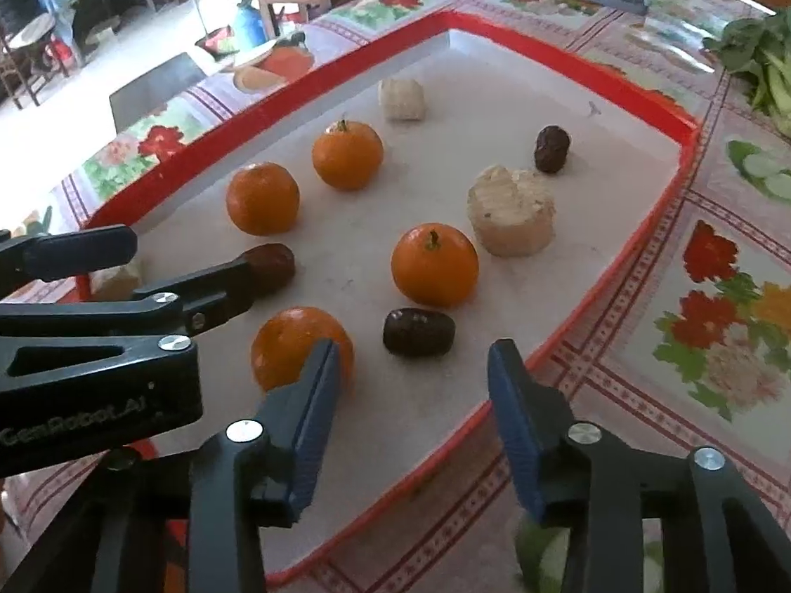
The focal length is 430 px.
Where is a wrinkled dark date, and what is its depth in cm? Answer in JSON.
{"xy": [414, 333], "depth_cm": 15.3}
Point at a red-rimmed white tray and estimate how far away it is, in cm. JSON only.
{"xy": [492, 83], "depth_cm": 26.7}
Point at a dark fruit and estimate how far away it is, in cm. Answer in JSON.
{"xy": [551, 152], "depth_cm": 20.4}
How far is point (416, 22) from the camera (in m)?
0.276
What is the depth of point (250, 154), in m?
0.243
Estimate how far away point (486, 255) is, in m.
0.187
